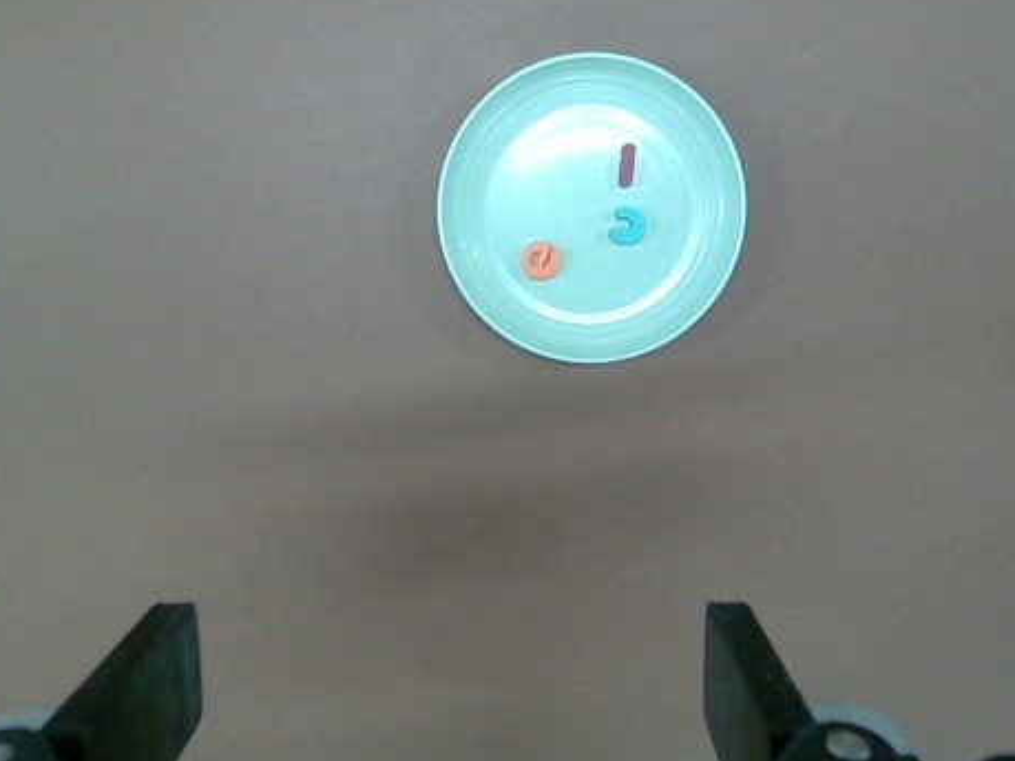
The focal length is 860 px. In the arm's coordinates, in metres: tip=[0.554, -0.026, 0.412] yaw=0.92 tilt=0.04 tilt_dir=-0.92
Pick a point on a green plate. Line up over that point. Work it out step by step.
Green plate: at (498, 290)
Spot straight below the gripper: (500, 313)
Offset right in the image ~ -0.001 m
Offset up in the image ~ 0.014 m
Image right, in the arm's axes = (cos(yaw), sin(yaw)) = (cos(0.92), sin(0.92)) = (0.606, 0.796)
Image up, in the arm's axes = (-sin(yaw), cos(yaw)) = (-0.796, 0.606)
Move = offset right * image right + offset up * image up = -0.001 * (0.606, 0.796) + 0.014 * (-0.796, 0.606) = (-0.012, 0.008) m
New position = tip + move = (0.554, -0.026) + (-0.012, 0.008) = (0.542, -0.018) m
Distance to move = sqrt((-0.012)**2 + 0.008**2) = 0.014 m
Lined up before the move (within 0.02 m)? 0.014 < 0.02, so yes
